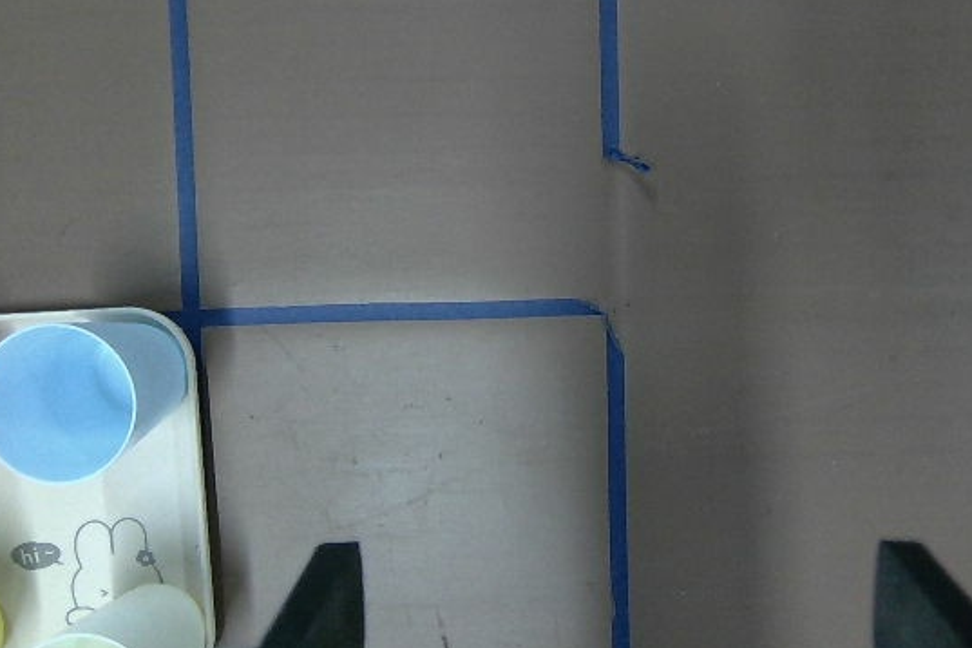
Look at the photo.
Compared with the fingertips, the blue cup sits off to the side by 281 mm left.
The along-axis distance from the fingertips to the blue cup works out to 293 mm.
